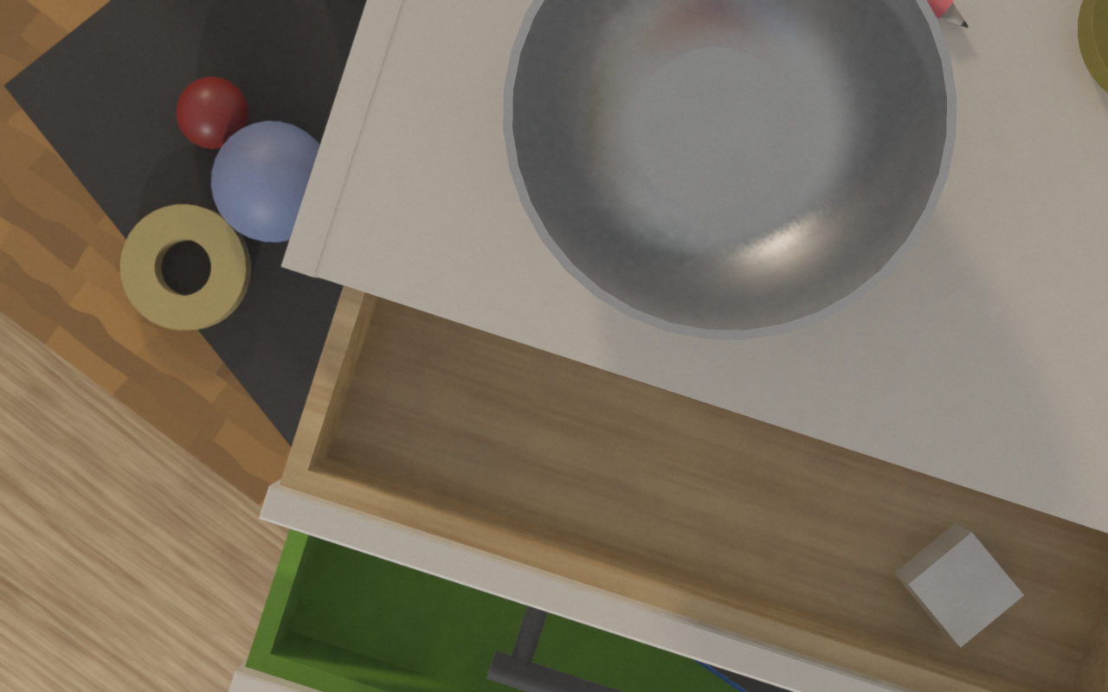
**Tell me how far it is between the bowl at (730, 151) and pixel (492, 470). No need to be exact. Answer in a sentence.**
My estimate is 167 mm.

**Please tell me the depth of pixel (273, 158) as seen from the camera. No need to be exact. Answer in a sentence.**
Pixel (273, 158) sits about 1031 mm away.

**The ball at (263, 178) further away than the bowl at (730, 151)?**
yes

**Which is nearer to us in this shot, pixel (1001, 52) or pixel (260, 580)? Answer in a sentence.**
The nearer one is pixel (1001, 52).

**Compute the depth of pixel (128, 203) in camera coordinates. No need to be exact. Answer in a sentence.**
Pixel (128, 203) sits about 1096 mm away.

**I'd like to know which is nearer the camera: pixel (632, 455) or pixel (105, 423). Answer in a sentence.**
Pixel (632, 455) is in front.

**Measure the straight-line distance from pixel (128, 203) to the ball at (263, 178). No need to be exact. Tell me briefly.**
110 mm or so.

